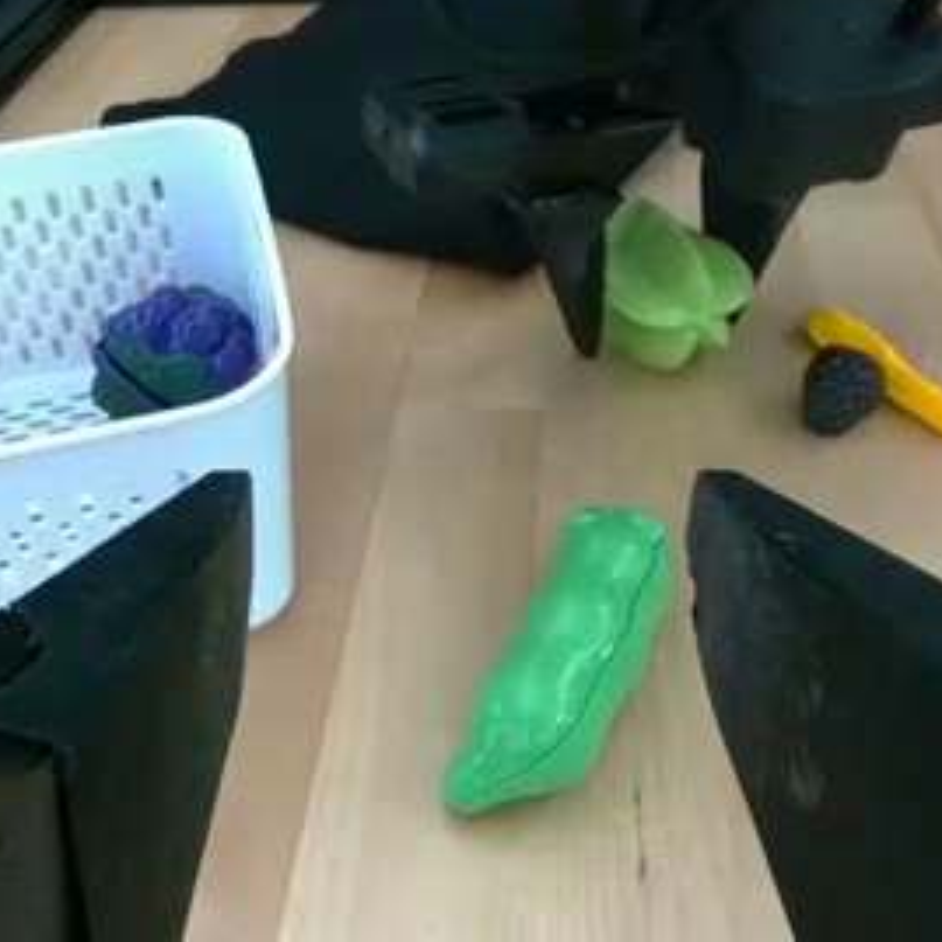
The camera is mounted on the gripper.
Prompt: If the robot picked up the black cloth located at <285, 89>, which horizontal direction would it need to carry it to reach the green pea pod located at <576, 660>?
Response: right

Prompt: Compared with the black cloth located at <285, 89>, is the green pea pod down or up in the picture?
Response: down

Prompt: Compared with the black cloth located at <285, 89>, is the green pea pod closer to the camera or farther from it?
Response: closer

